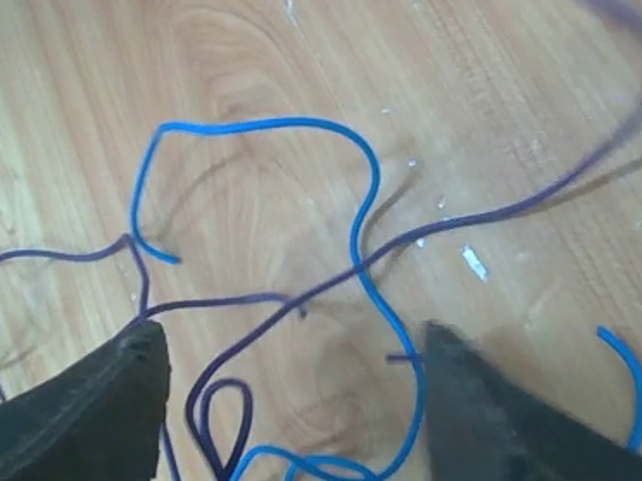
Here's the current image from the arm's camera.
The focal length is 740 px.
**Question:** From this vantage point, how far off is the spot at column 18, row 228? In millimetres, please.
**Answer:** Maybe 236 millimetres.

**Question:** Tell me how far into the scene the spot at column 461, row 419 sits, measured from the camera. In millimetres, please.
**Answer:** It's roughly 98 millimetres from the lens.

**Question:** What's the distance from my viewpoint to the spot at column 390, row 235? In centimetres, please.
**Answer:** Approximately 17.3 centimetres.

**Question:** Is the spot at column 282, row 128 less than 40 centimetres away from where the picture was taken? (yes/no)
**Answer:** yes

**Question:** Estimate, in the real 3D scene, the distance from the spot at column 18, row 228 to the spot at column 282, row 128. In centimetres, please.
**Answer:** Straight line: 10.2 centimetres.

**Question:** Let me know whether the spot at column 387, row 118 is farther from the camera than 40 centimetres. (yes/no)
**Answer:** no

